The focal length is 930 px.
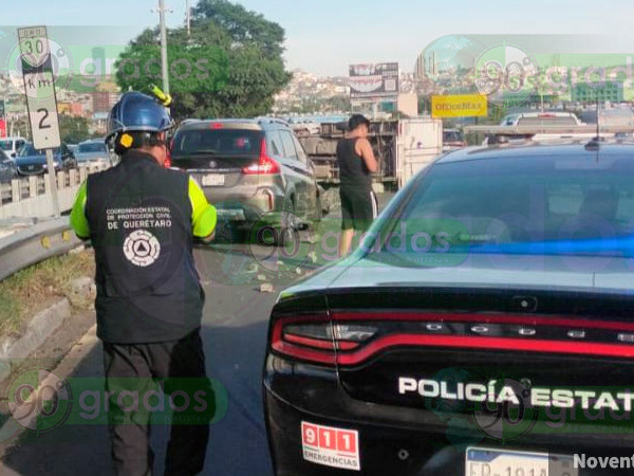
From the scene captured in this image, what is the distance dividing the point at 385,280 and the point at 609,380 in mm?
874

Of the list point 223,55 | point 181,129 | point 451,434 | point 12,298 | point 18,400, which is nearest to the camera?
point 451,434

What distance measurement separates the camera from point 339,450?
126 inches

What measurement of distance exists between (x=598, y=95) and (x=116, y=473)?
434 cm

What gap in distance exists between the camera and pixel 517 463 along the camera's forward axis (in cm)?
294

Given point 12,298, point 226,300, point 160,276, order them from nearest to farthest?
point 160,276 < point 12,298 < point 226,300

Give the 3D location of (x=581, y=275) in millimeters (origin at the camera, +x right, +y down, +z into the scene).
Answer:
(923, 131, 3253)

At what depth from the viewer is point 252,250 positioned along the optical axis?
13173 millimetres

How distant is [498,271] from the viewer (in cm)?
339

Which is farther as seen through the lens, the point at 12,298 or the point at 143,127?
the point at 12,298

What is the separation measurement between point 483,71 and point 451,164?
1713 cm

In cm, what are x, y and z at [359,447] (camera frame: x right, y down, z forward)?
(14, 71, 315)

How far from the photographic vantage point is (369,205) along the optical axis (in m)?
10.8

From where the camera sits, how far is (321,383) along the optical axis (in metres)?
3.27

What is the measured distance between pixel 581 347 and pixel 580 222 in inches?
47.7

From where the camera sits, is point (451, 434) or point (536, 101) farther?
point (536, 101)

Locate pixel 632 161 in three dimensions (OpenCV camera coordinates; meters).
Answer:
(1.46, -0.36, 4.33)

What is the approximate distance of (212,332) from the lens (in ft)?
26.4

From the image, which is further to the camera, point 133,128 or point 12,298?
point 12,298

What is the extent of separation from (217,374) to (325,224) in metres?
10.4

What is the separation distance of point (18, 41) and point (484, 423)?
10.4m

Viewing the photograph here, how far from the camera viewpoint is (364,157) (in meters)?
10.7

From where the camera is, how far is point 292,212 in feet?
44.5
